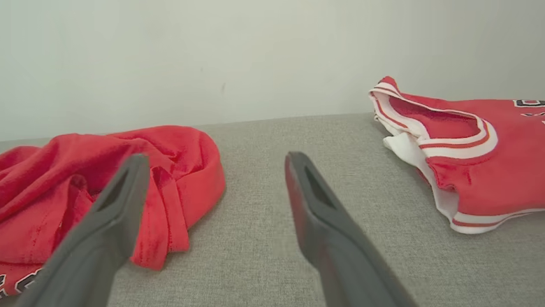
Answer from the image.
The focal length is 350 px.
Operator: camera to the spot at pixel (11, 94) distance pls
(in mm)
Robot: 594 mm.
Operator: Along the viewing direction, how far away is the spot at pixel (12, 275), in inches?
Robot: 8.0 in.
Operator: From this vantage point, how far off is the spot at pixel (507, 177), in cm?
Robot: 25.3 cm.
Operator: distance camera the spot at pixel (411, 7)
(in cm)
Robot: 53.0 cm.
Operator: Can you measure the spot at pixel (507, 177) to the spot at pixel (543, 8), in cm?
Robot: 42.7 cm.
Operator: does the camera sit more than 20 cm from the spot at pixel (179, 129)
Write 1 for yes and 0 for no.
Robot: 1
